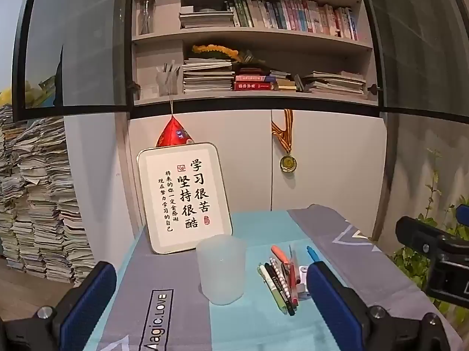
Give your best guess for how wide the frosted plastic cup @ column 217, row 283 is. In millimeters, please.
69 mm
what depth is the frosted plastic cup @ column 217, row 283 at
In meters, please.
0.322 m
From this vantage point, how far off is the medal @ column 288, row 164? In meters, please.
0.792 m
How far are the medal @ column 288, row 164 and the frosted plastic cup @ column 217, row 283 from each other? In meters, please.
0.593 m
